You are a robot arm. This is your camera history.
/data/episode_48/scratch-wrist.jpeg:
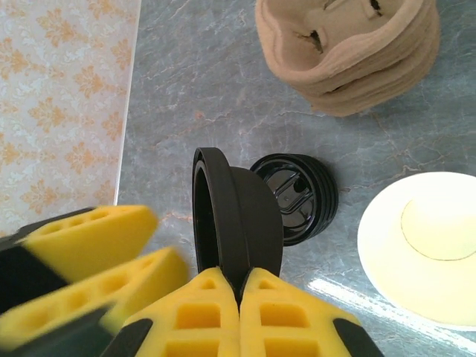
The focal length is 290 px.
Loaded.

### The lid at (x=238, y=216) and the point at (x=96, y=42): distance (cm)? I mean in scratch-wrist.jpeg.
approximately 56.8 centimetres

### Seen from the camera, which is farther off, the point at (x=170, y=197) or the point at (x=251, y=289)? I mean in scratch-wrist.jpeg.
the point at (x=170, y=197)

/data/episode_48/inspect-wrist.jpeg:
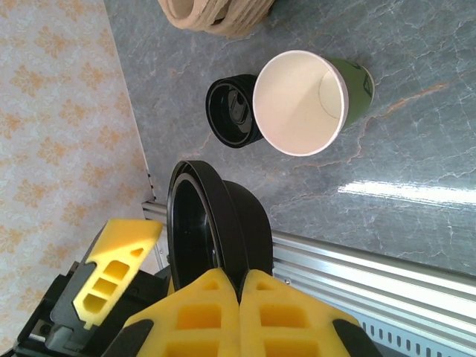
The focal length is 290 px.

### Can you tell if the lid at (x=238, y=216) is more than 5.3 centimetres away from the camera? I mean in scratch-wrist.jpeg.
yes

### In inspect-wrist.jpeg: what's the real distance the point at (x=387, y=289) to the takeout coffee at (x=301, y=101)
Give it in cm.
approximately 25.9 centimetres

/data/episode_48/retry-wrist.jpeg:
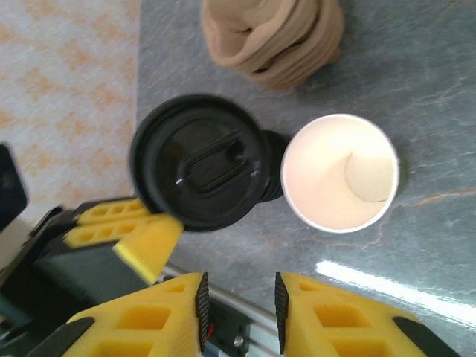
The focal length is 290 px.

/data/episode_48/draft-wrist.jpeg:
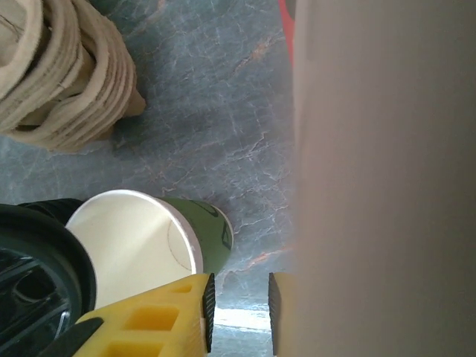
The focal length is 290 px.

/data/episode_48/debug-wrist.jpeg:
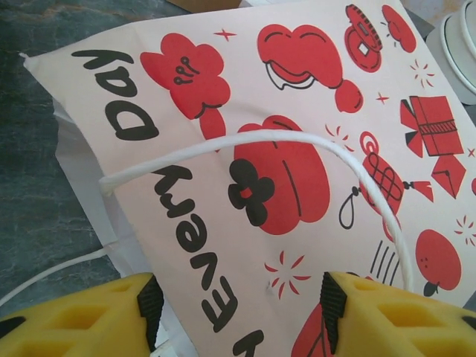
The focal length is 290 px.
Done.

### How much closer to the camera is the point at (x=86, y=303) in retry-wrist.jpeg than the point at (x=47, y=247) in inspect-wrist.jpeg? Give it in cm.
43.4 centimetres

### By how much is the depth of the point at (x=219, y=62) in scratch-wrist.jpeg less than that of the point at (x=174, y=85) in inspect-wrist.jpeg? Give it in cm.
11.8 centimetres

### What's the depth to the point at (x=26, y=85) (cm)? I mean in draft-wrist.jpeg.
approximately 16.4 centimetres

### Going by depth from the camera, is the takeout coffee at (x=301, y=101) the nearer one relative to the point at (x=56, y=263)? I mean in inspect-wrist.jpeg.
yes

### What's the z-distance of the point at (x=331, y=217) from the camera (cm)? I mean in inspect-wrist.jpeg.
approximately 38.4 centimetres

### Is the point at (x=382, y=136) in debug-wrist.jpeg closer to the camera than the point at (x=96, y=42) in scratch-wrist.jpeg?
yes

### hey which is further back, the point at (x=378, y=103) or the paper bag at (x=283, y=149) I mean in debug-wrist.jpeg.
the point at (x=378, y=103)

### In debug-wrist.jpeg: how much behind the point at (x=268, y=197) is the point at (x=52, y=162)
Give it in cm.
approximately 6.5 centimetres

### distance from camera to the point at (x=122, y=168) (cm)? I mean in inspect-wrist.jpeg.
approximately 71.3 centimetres

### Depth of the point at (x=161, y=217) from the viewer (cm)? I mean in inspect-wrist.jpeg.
approximately 70.2 centimetres

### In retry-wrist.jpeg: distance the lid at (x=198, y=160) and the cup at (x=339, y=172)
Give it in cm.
approximately 18.7 centimetres

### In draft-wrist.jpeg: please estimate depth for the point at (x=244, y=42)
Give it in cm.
approximately 25.6 centimetres

